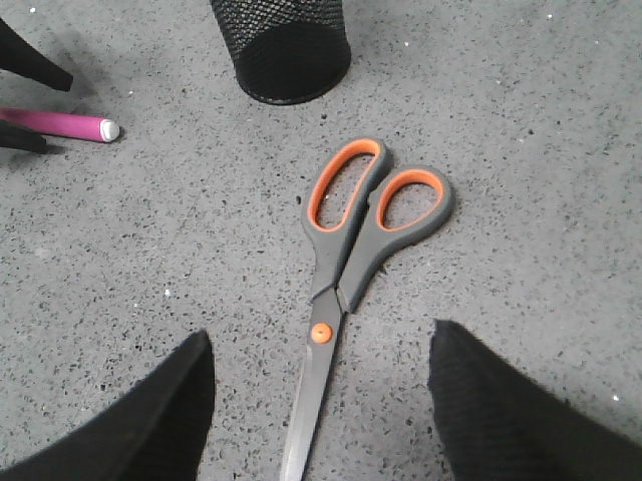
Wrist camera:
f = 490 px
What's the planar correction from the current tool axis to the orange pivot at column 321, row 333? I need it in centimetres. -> left: 0.1 / down: 5.8
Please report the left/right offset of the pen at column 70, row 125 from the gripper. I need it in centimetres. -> left: 17.0
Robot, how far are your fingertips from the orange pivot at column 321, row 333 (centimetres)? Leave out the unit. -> 11.9
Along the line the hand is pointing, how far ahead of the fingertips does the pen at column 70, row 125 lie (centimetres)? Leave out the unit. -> 24.4
